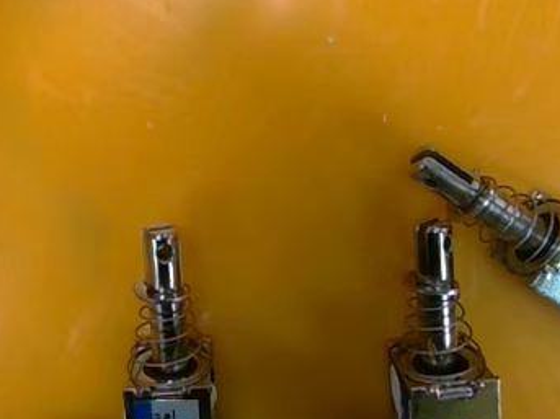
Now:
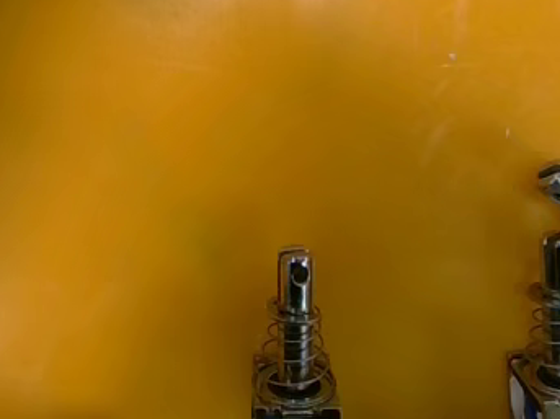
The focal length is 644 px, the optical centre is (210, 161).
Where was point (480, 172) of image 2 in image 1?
[359, 157]
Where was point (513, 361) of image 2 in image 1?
[393, 349]
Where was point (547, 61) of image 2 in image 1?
[424, 48]
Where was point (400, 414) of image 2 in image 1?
[282, 404]
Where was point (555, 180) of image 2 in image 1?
[425, 164]
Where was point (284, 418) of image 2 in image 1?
[154, 399]
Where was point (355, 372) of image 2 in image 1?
[236, 360]
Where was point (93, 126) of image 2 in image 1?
out of view
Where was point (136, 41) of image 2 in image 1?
[14, 15]
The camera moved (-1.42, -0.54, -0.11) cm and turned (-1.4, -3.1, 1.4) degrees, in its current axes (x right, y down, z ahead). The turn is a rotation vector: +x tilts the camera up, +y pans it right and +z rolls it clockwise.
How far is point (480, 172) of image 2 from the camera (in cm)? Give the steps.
Same point in image 1: (359, 157)
Lens distortion: small
With the camera's turn undone = (359, 157) rotated by (1.4, 3.1, -1.4) degrees = (396, 137)
Disparity in x = 396 - 480 = -84 px
Pixels from centre = 396 - 210 = 186 px
Depth = (focal length * move right - pixels from centre * move ahead) / disparity = (644 * (-1.42) - 186 * (-0.11)) / (-84) = (-914.48 - (-20.46)) / (-84) = -894.02 / (-84) = 10.6 cm
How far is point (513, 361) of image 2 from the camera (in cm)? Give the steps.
Same point in image 1: (393, 349)
Lens distortion: small
With the camera's turn undone = (393, 349) rotated by (1.4, 3.1, -1.4) degrees = (434, 330)
Disparity in x = 434 - 513 = -79 px
Pixels from centre = 434 - 210 = 224 px
Depth = (focal length * move right - pixels from centre * move ahead) / disparity = (644 * (-1.42) - 224 * (-0.11)) / (-79) = (-914.48 - (-24.64)) / (-79) = -889.84 / (-79) = 11.3 cm
